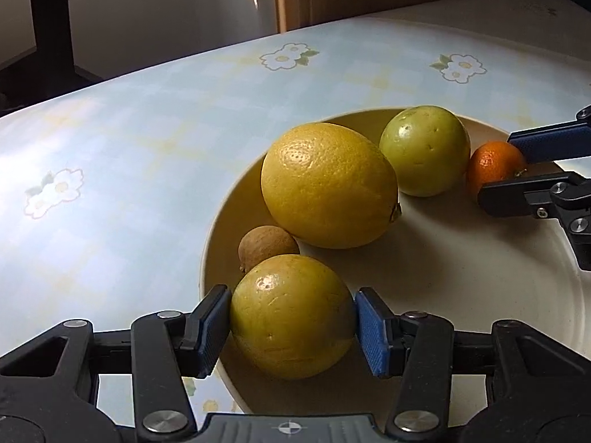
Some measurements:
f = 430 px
Looking at the yellow-green fruit at <290, 311>, how wide is it?
(A) 1.6 in
(B) 2.4 in
(A)
Does the large yellow citrus at <328, 185> surpass 5.6 in in width?
(A) Yes
(B) No
(B)
Guess how far the small brown fruit at <265, 242> is from the lens.
(A) 3.6 in
(B) 7.1 in
(C) 14.1 in
(B)
What's the distance to the cream plate at <455, 262> from the camera position?
(A) 1.9 in
(B) 7.7 in
(C) 3.8 in
(B)
